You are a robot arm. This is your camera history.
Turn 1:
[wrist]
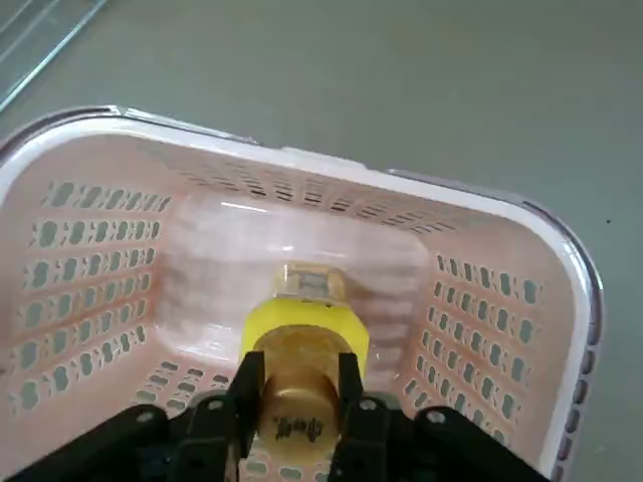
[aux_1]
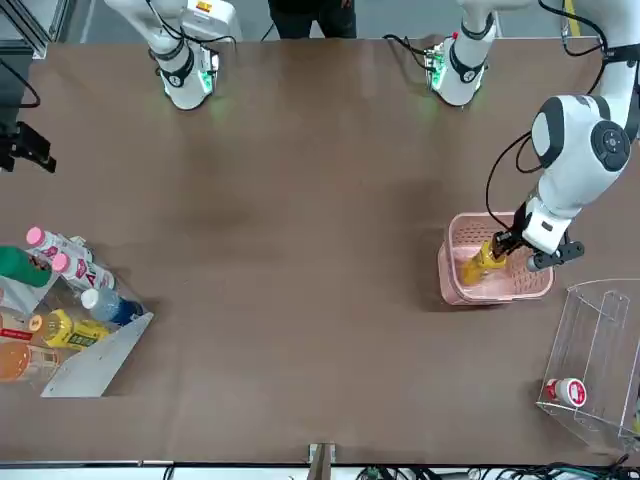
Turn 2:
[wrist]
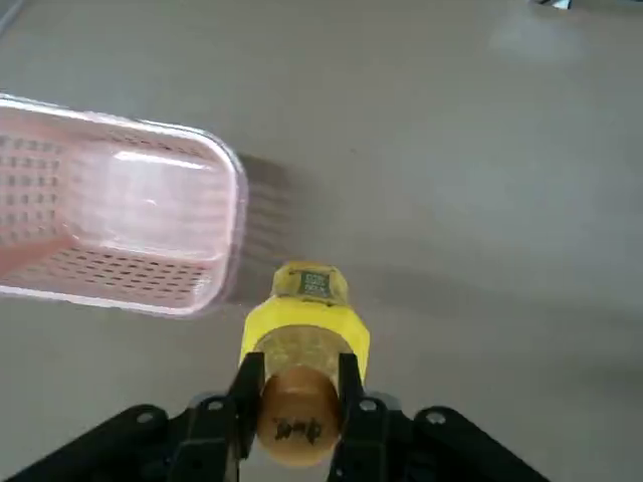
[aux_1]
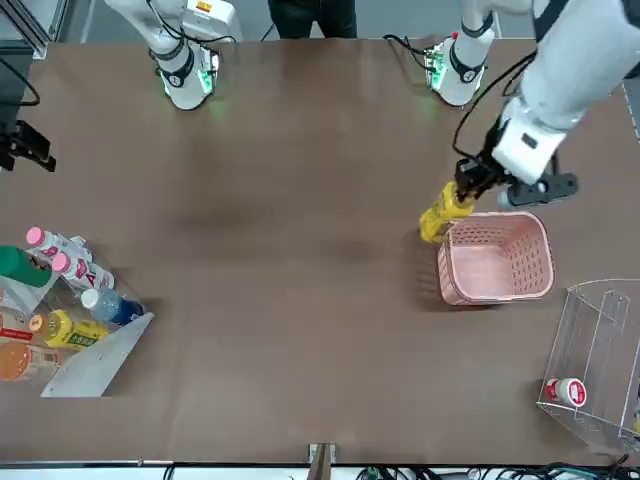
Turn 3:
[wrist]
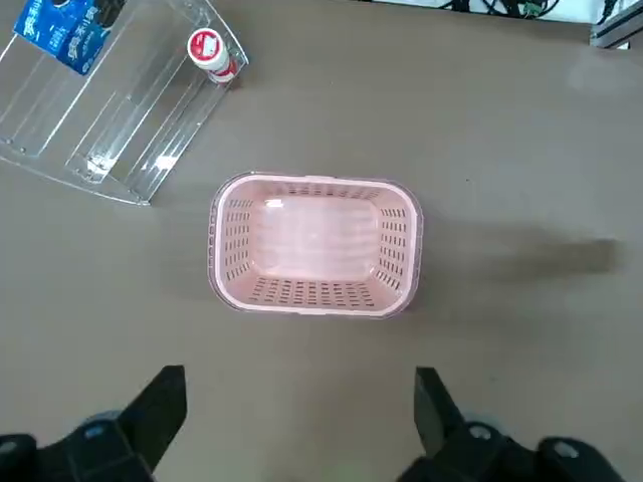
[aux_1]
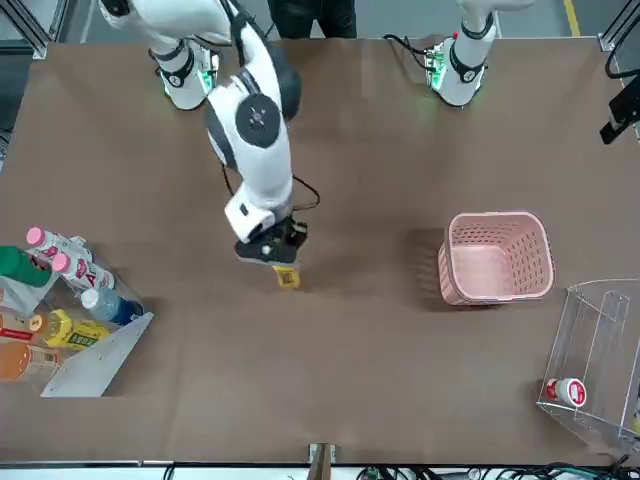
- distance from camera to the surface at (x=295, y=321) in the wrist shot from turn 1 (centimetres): 18.2
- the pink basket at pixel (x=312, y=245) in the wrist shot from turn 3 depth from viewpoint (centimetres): 72.2
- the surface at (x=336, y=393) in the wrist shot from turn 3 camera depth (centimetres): 75.5
